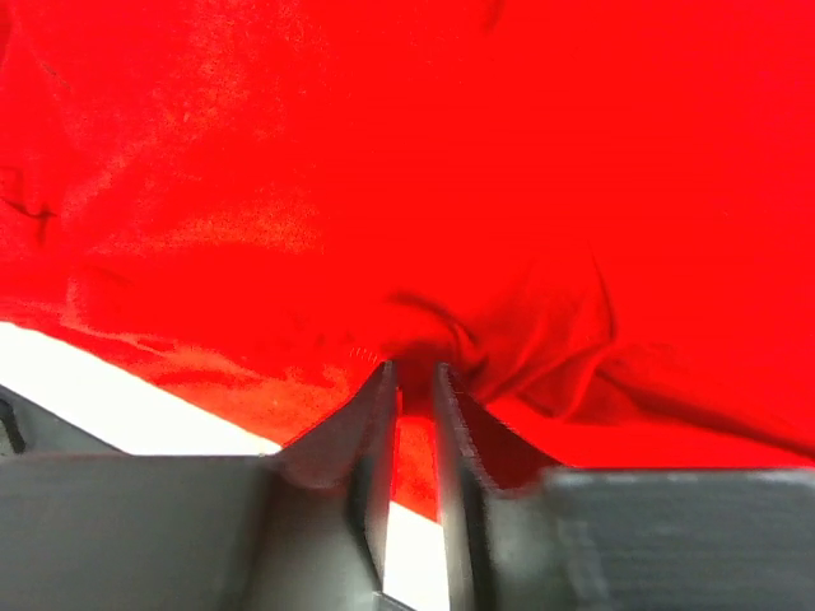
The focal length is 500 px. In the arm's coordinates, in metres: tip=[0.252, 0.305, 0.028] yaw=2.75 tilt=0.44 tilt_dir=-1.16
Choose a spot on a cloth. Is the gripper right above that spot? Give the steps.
Cloth: at (420, 191)
Going straight down, the gripper lands at: (415, 369)
Error right in the picture ~ 0.000 m
Error up in the picture ~ 0.054 m
Picture right, in the arm's axes = (cos(yaw), sin(yaw)) = (cos(2.75), sin(2.75)) = (-0.924, 0.382)
Picture up, in the arm's axes = (-sin(yaw), cos(yaw)) = (-0.382, -0.924)
Move = error right * picture right + error up * picture up = 0.000 * (-0.924, 0.382) + 0.054 * (-0.382, -0.924) = (-0.021, -0.050) m
Target = tip + move = (0.252, 0.305) + (-0.021, -0.050) = (0.231, 0.255) m
Distance to move = sqrt((-0.021)**2 + (-0.050)**2) = 0.054 m
Lined up (within 0.02 m)? 0.054 >= 0.02, so no
